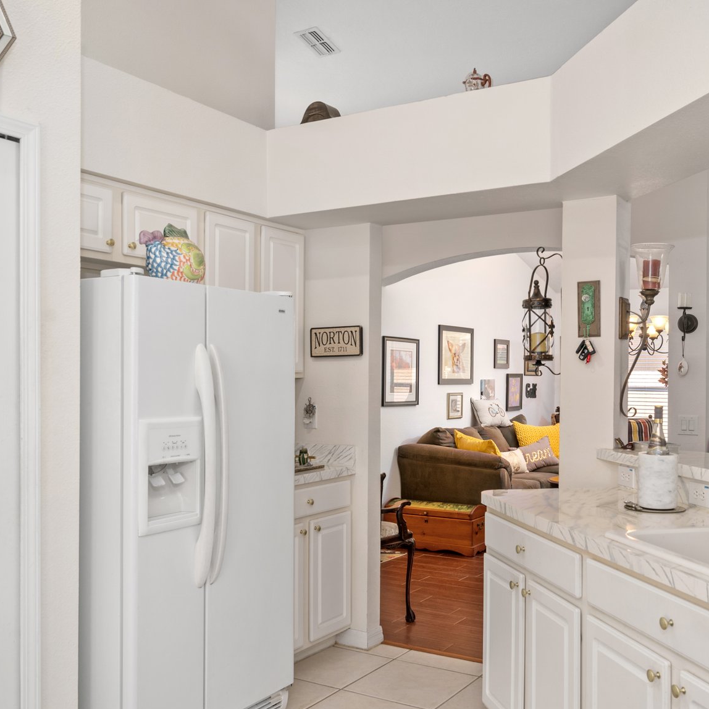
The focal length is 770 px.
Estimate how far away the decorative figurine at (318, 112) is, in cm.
369.2
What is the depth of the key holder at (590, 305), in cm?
326.3
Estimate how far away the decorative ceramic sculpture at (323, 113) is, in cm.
369.2
